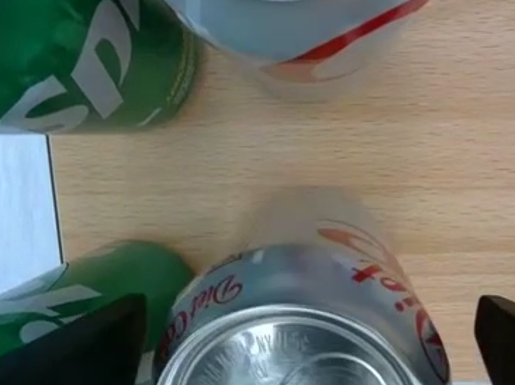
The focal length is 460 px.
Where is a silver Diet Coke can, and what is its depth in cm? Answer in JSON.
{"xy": [301, 370], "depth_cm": 8.2}
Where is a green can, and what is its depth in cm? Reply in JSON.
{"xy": [11, 68], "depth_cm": 9.0}
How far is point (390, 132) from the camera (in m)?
0.19
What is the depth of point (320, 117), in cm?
19.1
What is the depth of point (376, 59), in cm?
18.3
